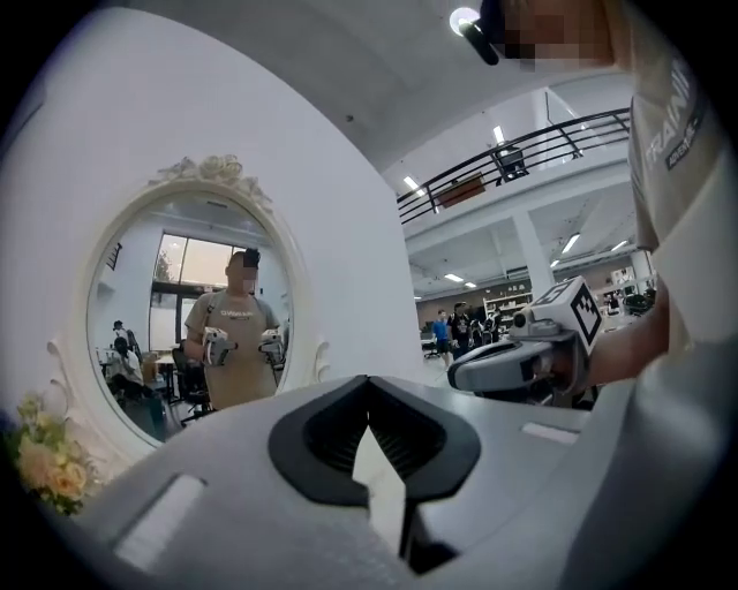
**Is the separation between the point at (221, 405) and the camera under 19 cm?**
Nope.

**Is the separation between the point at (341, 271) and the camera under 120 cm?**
Yep.

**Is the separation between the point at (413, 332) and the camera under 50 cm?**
Nope.

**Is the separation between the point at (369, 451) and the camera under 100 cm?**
Yep.

